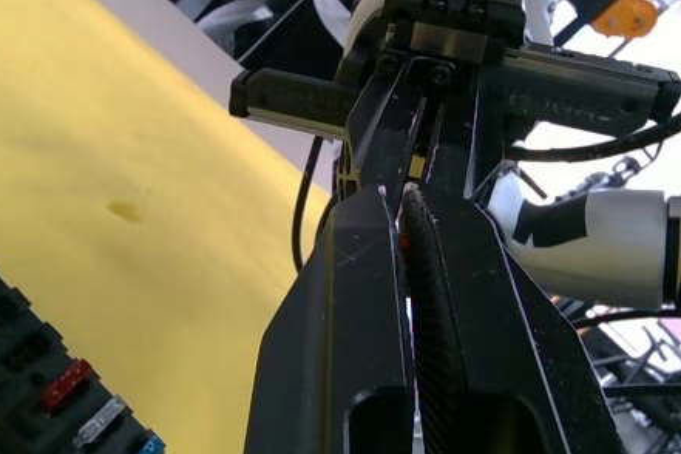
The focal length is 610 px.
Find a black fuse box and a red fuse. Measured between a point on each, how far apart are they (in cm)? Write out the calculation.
Black fuse box: at (5, 428), depth ~ 16.2 cm
Red fuse: at (81, 368), depth ~ 18.9 cm
Offset across the image ~ 1.1 cm
Depth offset = 18.9 - 16.2 = 2.7 cm
Total distance = sqrt(offset across the image**2 + depth offset**2) = sqrt(1.1**2 + 2.7**2) = 2.9 cm
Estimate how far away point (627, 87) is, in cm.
15.8
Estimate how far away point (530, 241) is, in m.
0.37
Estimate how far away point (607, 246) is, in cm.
34.3
